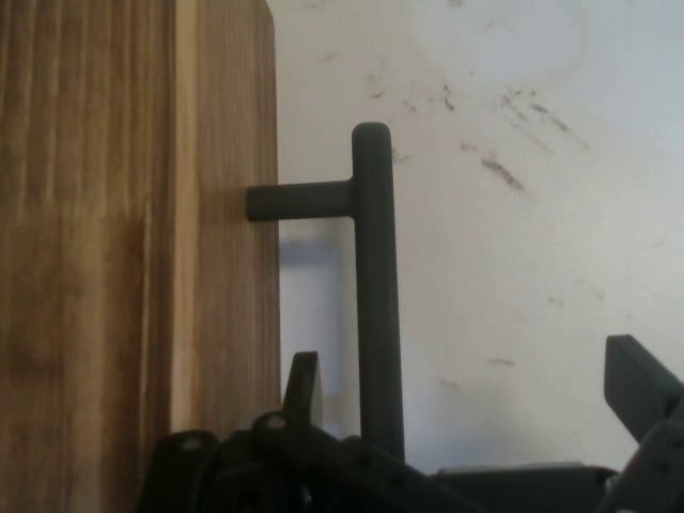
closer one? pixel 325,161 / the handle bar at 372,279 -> the handle bar at 372,279
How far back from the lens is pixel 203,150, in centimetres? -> 19.8 centimetres
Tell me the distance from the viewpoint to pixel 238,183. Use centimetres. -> 23.7 centimetres
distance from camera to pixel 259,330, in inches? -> 10.1 inches
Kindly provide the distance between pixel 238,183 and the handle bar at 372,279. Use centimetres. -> 6.0 centimetres
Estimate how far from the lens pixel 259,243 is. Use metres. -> 0.264 metres
